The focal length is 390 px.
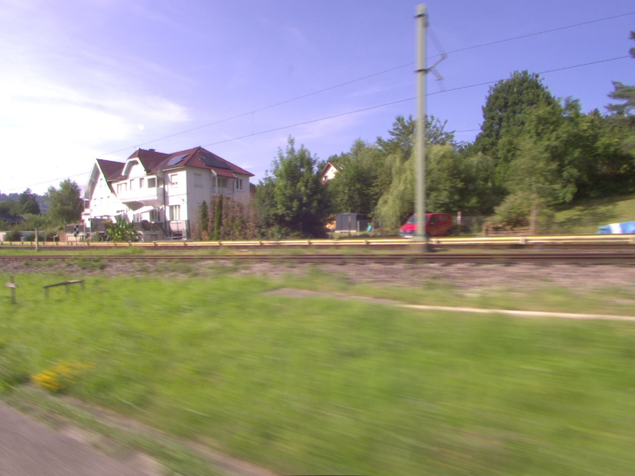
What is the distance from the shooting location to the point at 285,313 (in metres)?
5.73

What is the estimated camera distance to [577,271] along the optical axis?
705cm

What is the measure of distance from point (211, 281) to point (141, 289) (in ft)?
5.04

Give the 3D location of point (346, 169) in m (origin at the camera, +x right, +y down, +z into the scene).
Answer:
(3.52, -7.81, 46.64)

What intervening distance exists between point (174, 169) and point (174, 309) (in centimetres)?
4454

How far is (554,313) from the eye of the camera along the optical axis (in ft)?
18.5

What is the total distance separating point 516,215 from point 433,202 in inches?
323

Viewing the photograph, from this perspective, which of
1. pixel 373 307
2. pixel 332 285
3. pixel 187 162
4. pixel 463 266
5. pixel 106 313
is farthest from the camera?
pixel 187 162

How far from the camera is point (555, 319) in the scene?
16.6 feet

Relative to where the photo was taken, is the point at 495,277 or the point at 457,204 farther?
the point at 457,204

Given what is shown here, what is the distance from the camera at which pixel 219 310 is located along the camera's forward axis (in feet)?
20.7

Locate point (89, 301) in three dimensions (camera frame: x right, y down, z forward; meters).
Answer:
(-4.51, 1.22, 7.79)

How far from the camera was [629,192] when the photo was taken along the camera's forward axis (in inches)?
1371

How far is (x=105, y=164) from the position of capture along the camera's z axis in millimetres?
58820

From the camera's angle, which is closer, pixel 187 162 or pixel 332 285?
pixel 332 285

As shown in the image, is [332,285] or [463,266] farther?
[463,266]

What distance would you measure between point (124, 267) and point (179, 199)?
3605 centimetres

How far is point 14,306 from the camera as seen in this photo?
27.4 ft

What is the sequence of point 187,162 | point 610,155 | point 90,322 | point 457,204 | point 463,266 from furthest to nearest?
point 187,162 → point 610,155 → point 457,204 → point 463,266 → point 90,322

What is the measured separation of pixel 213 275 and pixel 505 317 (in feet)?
23.1

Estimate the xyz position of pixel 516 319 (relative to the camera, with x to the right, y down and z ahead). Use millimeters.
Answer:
(2710, 1059, 5217)

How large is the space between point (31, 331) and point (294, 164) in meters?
26.2

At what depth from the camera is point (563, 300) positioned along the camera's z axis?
5.95 metres
